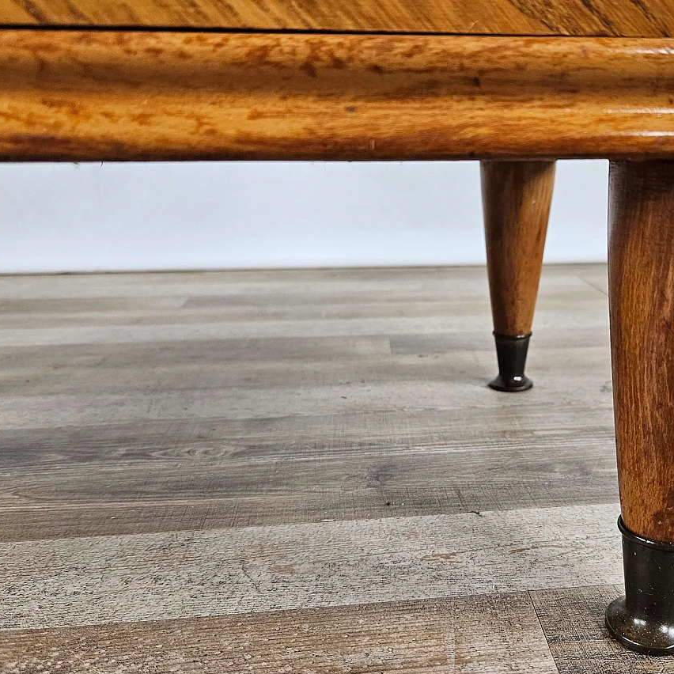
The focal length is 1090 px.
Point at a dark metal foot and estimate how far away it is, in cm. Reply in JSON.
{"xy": [653, 596], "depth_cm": 34.4}
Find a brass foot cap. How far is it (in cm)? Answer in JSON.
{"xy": [649, 631], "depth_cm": 34.6}
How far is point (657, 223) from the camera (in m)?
0.30
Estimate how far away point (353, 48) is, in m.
0.27
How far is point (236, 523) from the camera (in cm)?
42.7
